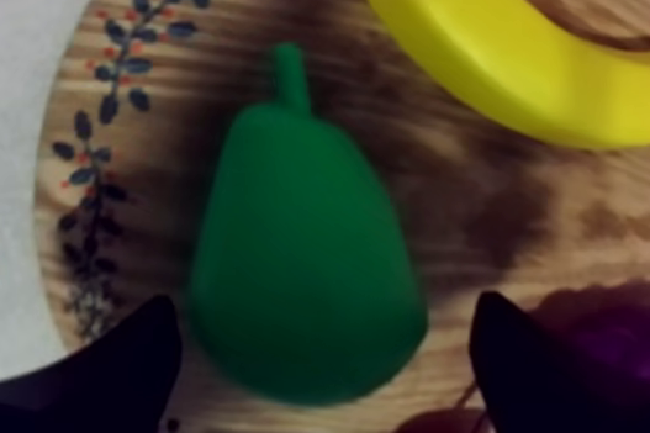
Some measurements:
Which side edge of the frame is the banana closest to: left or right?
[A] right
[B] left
[A] right
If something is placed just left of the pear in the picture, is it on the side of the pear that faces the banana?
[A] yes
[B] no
[B] no
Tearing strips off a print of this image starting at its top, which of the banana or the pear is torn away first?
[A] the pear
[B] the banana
[B] the banana
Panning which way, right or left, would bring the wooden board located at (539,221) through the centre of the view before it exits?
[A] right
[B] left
[A] right
